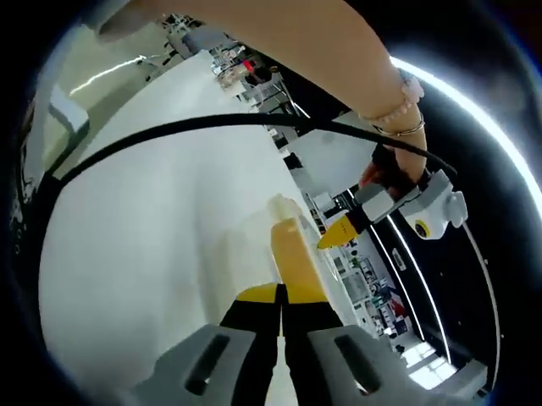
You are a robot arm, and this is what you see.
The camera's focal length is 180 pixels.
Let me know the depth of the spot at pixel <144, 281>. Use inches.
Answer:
It's roughly 3.3 inches from the lens.
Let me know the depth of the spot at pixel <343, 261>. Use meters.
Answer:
It's 2.319 meters away.
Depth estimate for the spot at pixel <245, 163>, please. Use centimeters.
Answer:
Approximately 44.4 centimeters.
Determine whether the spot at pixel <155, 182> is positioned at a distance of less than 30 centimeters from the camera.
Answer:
yes
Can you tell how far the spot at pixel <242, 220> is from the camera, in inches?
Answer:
Depth: 10.7 inches.
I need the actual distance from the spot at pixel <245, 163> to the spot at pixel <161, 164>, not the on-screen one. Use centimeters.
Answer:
Best guess: 30.1 centimeters.
